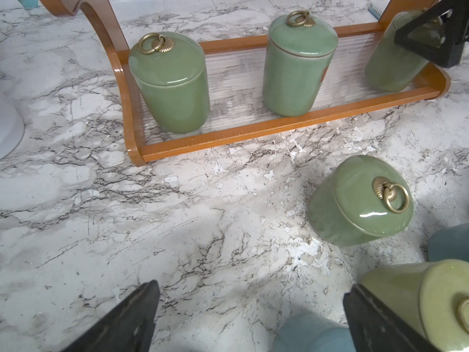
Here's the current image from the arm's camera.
Tell me which is closer to the gripper: the sage green canister seen at (x=361, y=203) or the blue canister seen at (x=462, y=240). Answer in a sentence.
The sage green canister is the nearer one.
